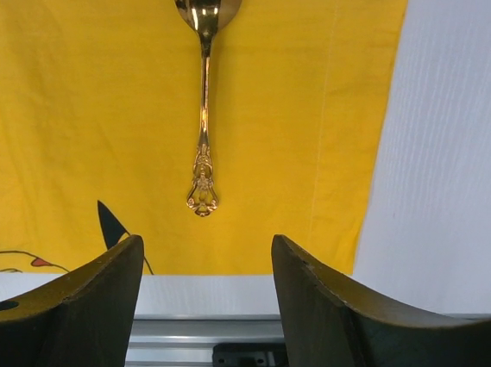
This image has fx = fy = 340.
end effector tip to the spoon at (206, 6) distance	15 centimetres.
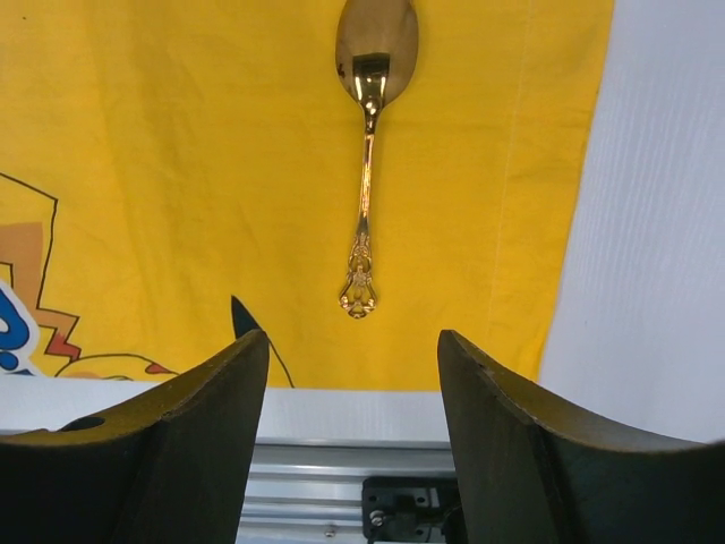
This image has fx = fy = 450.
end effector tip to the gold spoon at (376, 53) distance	16 centimetres.
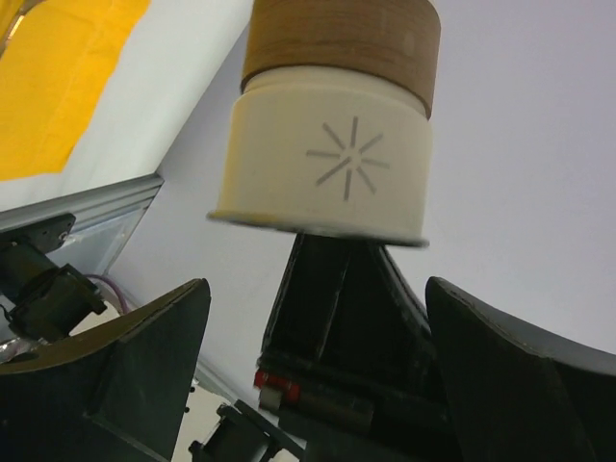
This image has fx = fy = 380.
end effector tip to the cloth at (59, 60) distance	34 centimetres.
